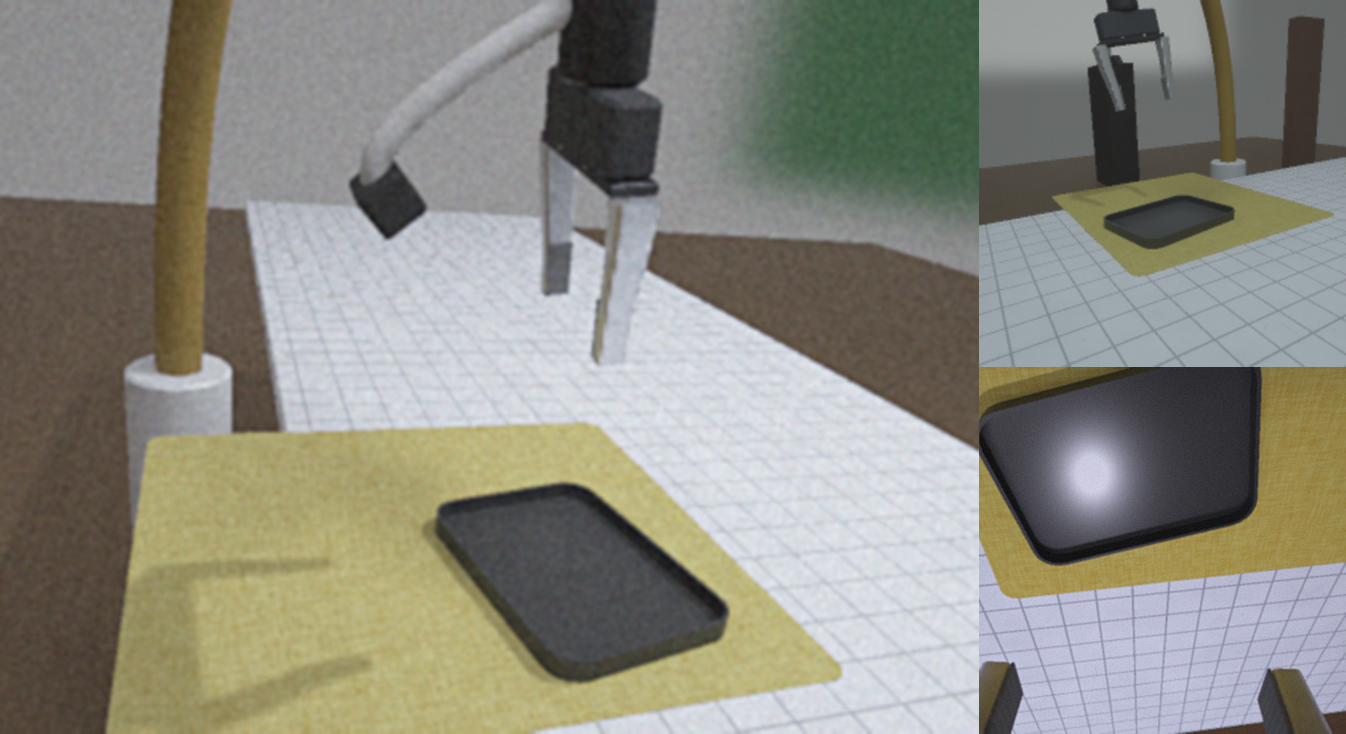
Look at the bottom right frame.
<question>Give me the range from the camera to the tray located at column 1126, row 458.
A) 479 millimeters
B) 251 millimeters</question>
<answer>B)</answer>
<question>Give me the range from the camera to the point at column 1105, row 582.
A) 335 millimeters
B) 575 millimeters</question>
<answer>A)</answer>
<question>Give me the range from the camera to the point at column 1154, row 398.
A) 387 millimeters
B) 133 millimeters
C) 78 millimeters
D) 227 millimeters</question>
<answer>D)</answer>
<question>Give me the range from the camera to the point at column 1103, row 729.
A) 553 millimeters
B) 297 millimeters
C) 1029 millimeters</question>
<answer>A)</answer>
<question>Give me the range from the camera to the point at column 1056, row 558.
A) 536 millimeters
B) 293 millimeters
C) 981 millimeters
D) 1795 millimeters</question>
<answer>B)</answer>
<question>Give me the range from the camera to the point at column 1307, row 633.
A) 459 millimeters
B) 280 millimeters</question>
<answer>A)</answer>
